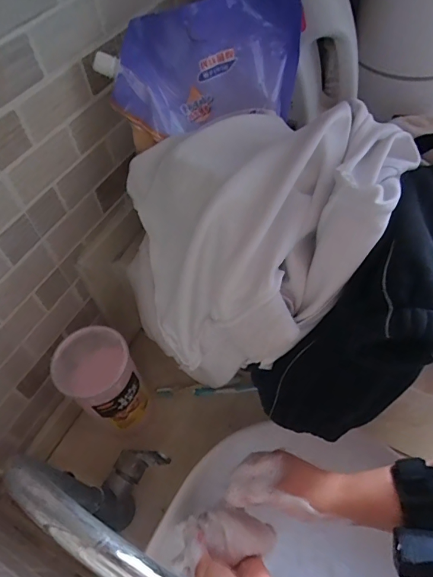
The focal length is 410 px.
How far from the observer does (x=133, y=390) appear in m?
0.574

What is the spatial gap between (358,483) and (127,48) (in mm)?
509

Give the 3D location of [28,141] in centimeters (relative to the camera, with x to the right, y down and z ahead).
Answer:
(-19.9, -15.6, 43.2)

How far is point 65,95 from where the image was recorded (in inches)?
17.73

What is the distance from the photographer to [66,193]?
505 mm

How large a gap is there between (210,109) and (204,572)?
50.2cm

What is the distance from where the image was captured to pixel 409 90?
26.30 inches

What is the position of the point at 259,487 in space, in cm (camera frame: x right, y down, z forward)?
(4.3, 20.1, 41.1)

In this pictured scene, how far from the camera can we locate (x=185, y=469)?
656 mm

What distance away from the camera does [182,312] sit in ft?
1.419

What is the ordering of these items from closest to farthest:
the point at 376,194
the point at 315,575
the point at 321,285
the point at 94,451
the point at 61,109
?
the point at 376,194, the point at 321,285, the point at 61,109, the point at 315,575, the point at 94,451

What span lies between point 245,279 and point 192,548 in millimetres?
269

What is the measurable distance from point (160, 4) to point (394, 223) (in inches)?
16.29

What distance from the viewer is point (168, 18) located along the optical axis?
0.453 metres

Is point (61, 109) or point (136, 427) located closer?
point (61, 109)

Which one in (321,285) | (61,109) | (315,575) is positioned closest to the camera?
(321,285)

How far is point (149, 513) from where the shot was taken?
2.014 feet

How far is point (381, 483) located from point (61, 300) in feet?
1.467

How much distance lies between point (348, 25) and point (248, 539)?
2.136ft

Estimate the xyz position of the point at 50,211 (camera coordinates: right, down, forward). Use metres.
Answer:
(-0.202, -0.095, 0.497)

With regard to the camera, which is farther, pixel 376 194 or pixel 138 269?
pixel 138 269

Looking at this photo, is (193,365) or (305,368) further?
(193,365)

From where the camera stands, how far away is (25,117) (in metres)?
0.419
